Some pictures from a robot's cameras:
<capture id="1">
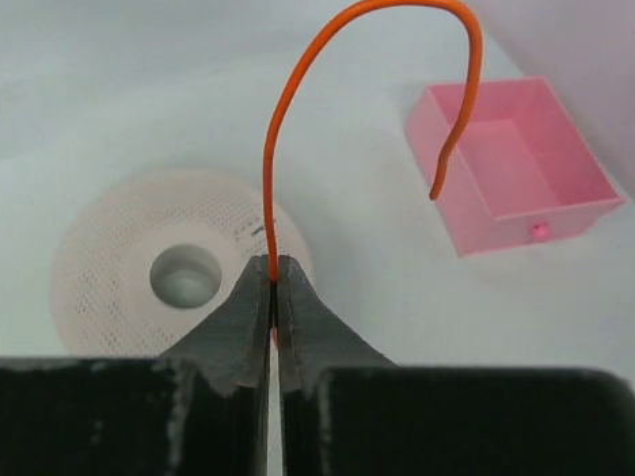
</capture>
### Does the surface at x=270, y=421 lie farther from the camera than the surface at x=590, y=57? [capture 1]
no

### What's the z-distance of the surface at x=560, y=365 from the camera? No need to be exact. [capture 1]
20 in

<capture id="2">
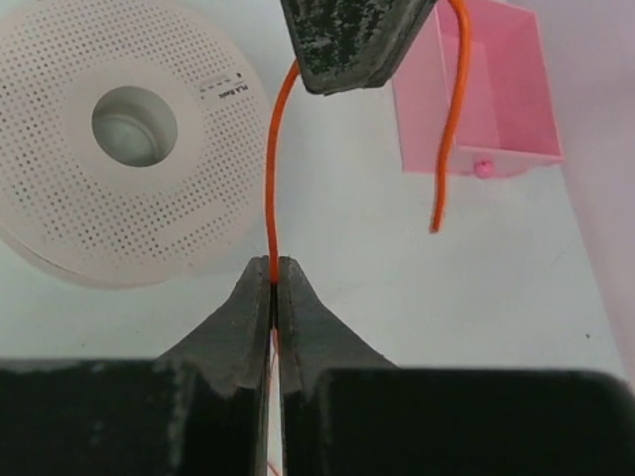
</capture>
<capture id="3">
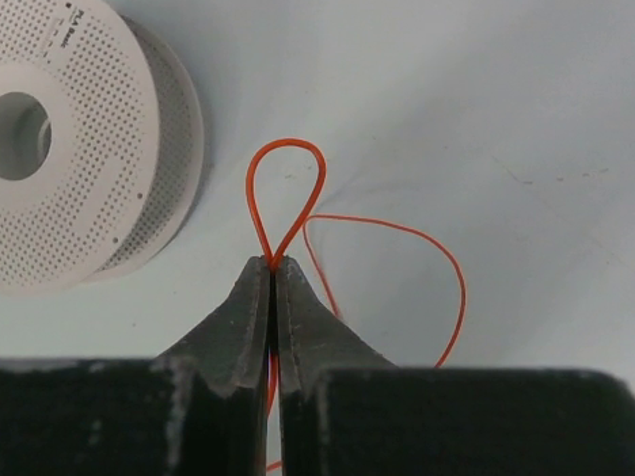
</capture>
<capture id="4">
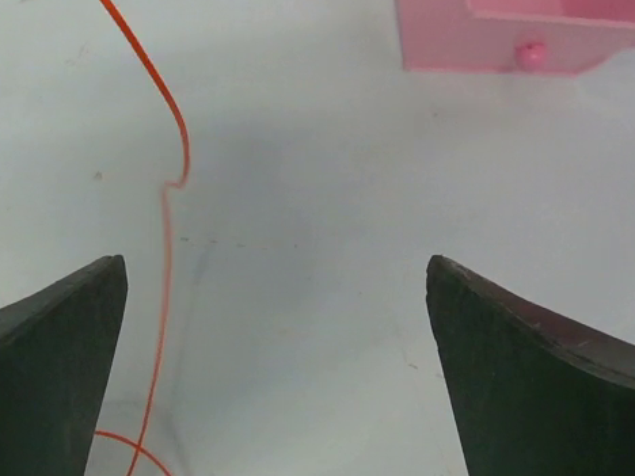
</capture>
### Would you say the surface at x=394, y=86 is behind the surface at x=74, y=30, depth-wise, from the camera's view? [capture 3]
yes

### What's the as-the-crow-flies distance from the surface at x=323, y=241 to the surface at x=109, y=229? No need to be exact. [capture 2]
8 in

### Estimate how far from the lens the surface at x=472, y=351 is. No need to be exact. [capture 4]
5 in

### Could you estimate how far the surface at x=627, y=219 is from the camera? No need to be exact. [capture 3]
13 in

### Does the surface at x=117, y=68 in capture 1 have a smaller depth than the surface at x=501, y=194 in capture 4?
no

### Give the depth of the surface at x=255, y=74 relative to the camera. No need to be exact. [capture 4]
12 in

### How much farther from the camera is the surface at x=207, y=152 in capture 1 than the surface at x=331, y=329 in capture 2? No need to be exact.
18 in

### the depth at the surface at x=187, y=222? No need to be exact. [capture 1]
17 in

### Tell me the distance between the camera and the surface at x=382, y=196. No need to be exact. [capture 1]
22 in

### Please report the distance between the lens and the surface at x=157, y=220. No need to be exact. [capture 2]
13 in

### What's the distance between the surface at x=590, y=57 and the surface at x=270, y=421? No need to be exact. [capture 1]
26 in

